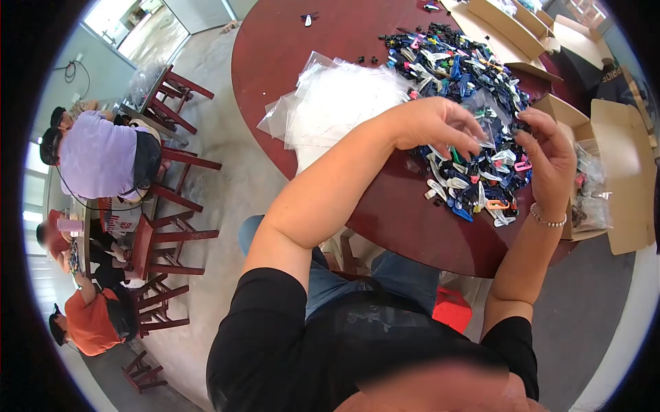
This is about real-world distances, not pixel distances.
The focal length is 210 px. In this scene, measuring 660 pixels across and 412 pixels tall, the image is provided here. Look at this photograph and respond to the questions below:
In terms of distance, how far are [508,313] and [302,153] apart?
1.403 feet

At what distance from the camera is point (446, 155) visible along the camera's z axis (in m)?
0.28

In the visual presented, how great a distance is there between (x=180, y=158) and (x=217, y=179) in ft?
1.04

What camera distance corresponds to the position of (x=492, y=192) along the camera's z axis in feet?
1.02

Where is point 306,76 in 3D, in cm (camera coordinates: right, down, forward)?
(-7.6, -23.6, 32.6)

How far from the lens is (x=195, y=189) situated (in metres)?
1.23

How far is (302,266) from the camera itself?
0.884 ft

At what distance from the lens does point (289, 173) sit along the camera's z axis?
0.34 metres

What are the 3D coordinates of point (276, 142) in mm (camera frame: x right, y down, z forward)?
(-121, -109, 334)

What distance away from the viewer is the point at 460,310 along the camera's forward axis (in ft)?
2.70

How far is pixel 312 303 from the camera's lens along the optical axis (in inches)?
20.00

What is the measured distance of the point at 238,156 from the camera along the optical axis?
4.105 feet

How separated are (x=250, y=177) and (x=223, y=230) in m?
0.39

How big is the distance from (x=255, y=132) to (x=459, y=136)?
1.071 ft

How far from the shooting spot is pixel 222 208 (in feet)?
3.98

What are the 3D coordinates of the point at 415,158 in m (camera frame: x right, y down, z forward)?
(0.111, -0.079, 0.329)

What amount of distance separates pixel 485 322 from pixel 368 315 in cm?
22.7
